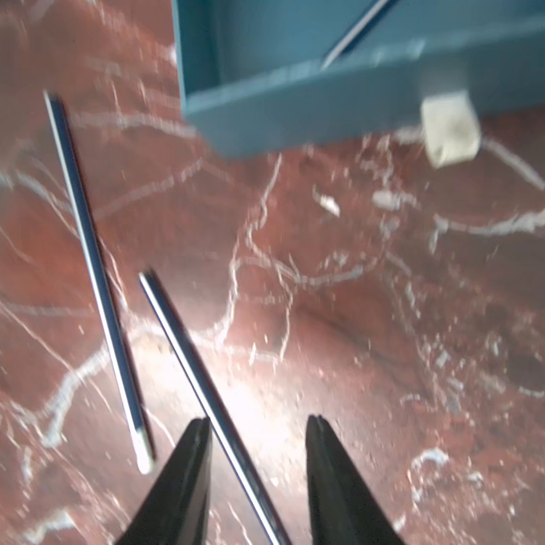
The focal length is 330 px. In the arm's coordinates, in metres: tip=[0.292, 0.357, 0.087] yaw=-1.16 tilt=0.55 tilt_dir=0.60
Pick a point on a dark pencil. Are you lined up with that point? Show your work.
Dark pencil: at (57, 116)
Where the gripper would land: (273, 367)
Gap right in the image: about -0.116 m
Gap up in the image: about 0.120 m
Image right, in the arm's axes = (cos(yaw), sin(yaw)) = (cos(-1.16), sin(-1.16)) = (0.399, -0.917)
Image up, in the arm's axes = (-sin(yaw), cos(yaw)) = (0.917, 0.399)
Move = gap right * image right + gap up * image up = -0.116 * (0.399, -0.917) + 0.120 * (0.917, 0.399) = (0.064, 0.154) m
New position = tip + move = (0.292, 0.357) + (0.064, 0.154) = (0.356, 0.511) m
Length of the move = sqrt(0.064^2 + 0.154^2) = 0.167 m
Lined up (within 0.02 m)? 0.167 >= 0.02, so no
